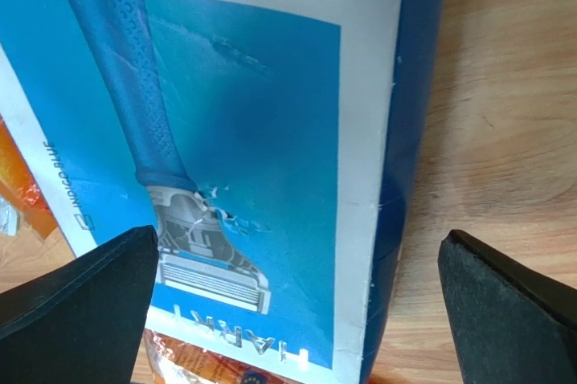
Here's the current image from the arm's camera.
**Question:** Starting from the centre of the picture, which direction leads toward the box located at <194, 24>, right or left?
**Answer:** Left

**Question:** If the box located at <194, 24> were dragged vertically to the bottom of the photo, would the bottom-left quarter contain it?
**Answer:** Yes

